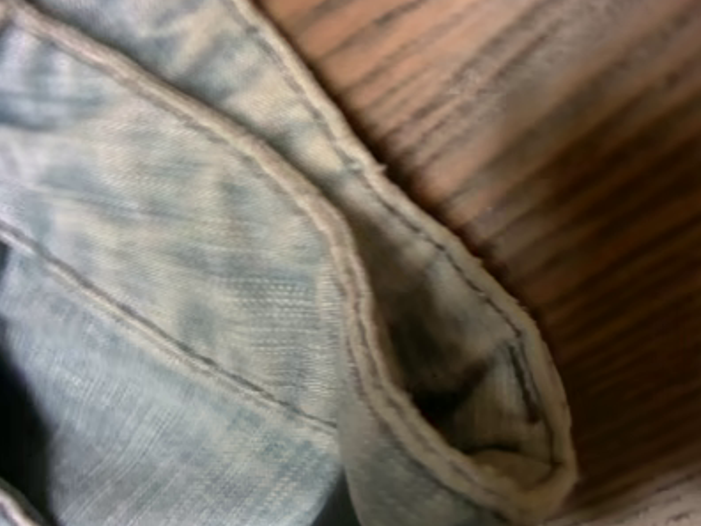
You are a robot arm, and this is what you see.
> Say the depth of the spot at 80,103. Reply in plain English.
Somewhere near 0.09 m.
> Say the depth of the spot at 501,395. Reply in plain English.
Somewhere near 0.08 m.
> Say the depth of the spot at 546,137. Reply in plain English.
Somewhere near 0.08 m.
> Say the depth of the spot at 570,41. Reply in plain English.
Somewhere near 0.07 m.
